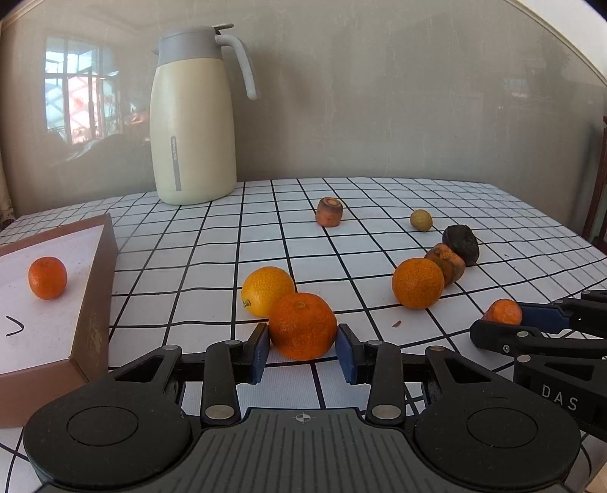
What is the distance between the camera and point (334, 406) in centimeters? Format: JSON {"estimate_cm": 13.1}
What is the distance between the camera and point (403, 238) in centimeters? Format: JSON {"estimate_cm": 30.0}
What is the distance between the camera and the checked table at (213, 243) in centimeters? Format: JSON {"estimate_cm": 28.7}
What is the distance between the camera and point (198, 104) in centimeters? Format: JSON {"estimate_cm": 32.3}
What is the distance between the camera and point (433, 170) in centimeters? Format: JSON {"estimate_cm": 56.0}
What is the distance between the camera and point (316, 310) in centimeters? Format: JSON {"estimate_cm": 14.2}
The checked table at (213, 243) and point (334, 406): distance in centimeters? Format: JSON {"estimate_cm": 21.2}
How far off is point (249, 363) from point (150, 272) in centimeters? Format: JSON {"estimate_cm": 18.7}
